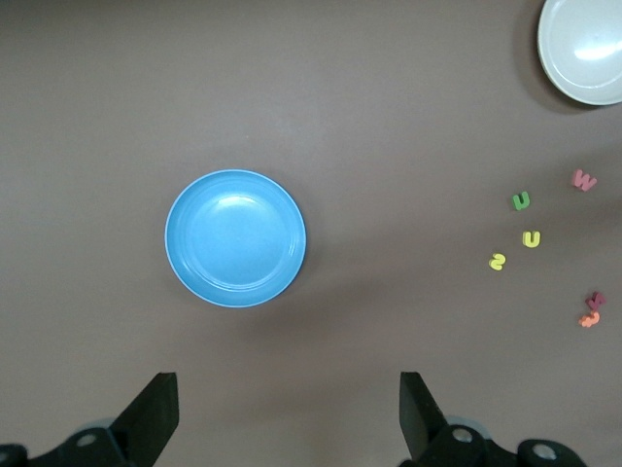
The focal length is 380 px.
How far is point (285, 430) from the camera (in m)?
0.61
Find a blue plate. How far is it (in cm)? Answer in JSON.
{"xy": [234, 235], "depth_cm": 55.0}
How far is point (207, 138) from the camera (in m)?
0.53
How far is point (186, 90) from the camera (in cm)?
52.3
